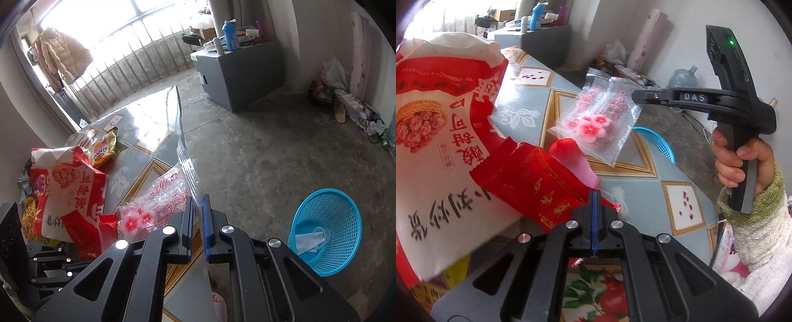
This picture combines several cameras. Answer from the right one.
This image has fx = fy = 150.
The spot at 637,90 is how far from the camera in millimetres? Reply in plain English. Maybe 183 millimeters.
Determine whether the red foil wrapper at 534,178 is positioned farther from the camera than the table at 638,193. no
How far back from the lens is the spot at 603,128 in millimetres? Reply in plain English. Approximately 173 millimeters.
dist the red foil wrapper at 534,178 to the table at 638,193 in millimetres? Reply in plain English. approx 102 millimeters
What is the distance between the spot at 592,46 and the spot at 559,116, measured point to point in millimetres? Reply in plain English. 1296 millimeters or so.
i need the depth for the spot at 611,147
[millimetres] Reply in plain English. 171 millimeters.
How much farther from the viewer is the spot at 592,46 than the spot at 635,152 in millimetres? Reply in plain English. That's about 905 millimeters.
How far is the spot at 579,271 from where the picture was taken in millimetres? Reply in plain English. 99 millimeters, roughly.
